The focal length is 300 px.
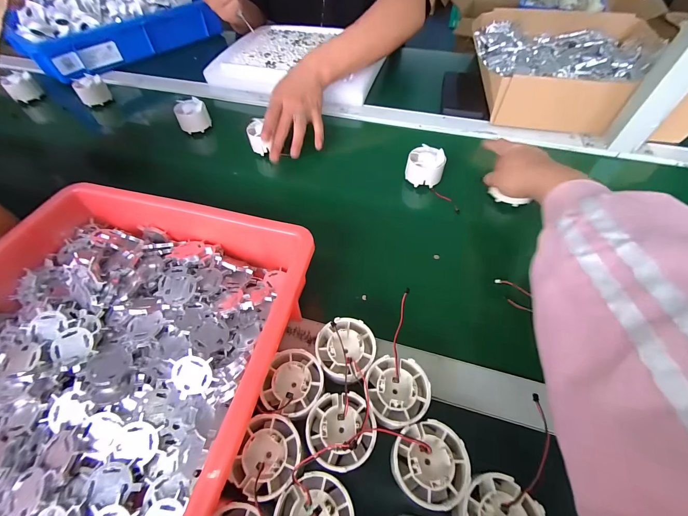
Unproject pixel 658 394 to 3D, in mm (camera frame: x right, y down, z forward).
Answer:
(141, 61, 134)

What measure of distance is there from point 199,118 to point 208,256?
1.089ft

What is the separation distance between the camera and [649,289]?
0.526 ft

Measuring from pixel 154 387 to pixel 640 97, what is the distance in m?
0.705

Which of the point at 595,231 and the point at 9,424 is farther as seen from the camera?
the point at 9,424

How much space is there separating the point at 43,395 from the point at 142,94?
771mm

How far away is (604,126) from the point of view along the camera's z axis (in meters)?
0.492

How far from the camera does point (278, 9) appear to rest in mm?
822

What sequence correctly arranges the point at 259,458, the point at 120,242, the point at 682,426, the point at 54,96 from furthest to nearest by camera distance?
the point at 54,96
the point at 120,242
the point at 259,458
the point at 682,426

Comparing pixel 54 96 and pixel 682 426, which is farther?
pixel 54 96

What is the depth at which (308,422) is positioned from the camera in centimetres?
22.2

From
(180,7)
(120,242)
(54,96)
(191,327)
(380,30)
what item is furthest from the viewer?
(180,7)

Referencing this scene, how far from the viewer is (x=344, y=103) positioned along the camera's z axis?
0.562 metres

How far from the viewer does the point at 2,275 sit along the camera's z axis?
0.294 meters

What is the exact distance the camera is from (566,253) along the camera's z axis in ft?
0.687

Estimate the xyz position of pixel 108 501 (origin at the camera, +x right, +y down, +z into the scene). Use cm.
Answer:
(-17.1, 17.7, 21.5)

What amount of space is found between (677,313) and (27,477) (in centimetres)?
42.7

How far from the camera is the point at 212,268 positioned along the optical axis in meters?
0.306

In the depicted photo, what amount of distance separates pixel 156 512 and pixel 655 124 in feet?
2.396

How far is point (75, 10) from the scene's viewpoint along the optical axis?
61.3 cm

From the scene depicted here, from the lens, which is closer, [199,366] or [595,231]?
[595,231]

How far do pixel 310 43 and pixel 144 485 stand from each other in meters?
0.808

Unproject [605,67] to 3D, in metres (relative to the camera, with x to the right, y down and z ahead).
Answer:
(0.500, -0.365, 0.570)
